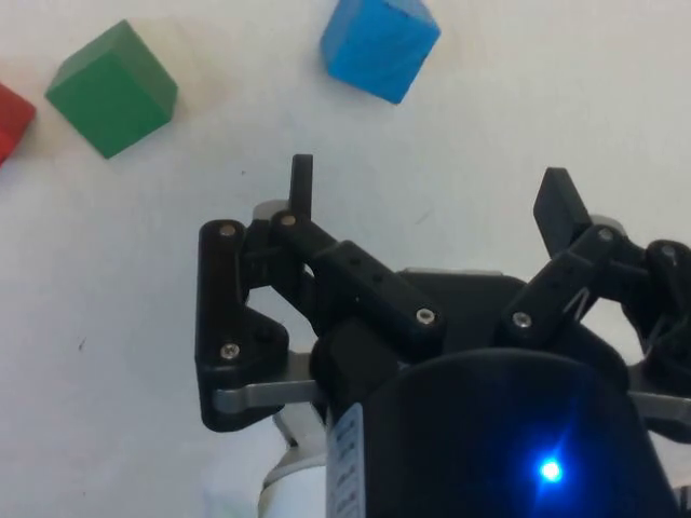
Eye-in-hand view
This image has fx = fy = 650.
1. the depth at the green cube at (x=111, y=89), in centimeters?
Close to 36.7 cm.
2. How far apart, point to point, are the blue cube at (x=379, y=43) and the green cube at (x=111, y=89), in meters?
About 0.151 m, straight-line.
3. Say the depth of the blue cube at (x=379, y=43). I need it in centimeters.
36.6 cm or so.
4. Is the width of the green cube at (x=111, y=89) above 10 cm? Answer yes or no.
no
